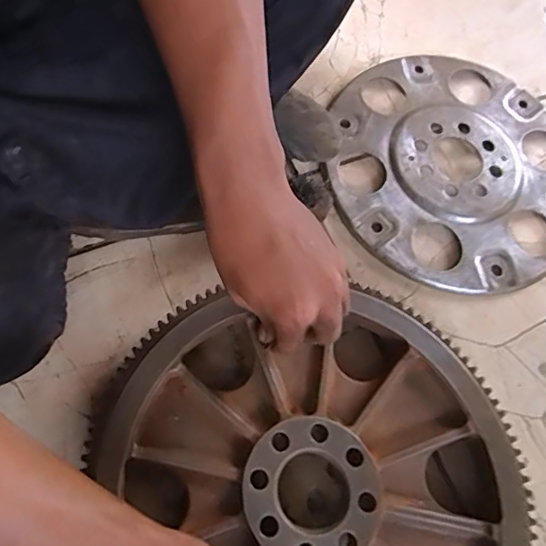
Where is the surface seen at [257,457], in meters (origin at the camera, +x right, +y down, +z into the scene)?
(-0.013, 0.130, 0.383)

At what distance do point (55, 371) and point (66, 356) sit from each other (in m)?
0.014

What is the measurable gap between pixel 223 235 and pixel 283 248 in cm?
3.9

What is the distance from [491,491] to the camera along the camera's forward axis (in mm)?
434

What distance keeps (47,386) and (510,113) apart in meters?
0.536

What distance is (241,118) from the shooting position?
1.018 ft

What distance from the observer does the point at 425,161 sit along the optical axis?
529mm

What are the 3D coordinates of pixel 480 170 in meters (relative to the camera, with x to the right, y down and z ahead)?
(0.206, -0.105, 0.539)

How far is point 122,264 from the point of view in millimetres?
459

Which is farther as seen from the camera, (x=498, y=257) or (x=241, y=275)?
(x=498, y=257)

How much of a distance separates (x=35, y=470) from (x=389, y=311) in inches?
11.15

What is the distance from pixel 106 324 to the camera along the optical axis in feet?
1.446

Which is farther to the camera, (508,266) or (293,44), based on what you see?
(508,266)

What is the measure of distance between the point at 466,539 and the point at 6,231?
0.389m

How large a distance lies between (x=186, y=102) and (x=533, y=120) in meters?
0.424

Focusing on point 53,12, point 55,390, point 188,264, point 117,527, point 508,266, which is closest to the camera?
point 117,527

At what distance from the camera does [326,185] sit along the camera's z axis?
512 millimetres

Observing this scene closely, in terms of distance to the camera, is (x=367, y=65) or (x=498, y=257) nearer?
(x=498, y=257)

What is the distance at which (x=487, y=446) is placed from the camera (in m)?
0.409

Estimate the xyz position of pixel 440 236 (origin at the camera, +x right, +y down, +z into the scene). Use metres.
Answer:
(0.158, -0.037, 0.515)

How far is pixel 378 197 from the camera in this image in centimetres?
51.3

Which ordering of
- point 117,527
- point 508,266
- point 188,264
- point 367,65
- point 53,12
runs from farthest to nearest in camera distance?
point 367,65 → point 508,266 → point 188,264 → point 53,12 → point 117,527

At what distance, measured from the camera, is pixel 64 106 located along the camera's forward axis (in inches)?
14.26
